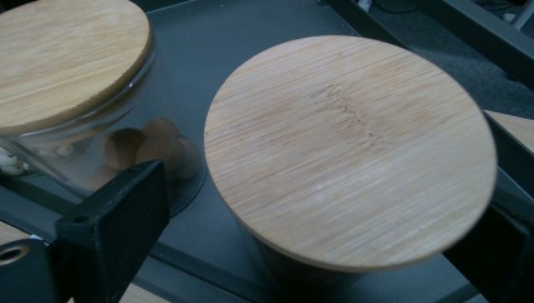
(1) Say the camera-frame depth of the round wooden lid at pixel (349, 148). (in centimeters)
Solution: 6.3cm
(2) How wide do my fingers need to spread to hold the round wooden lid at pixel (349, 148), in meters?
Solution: 0.065m
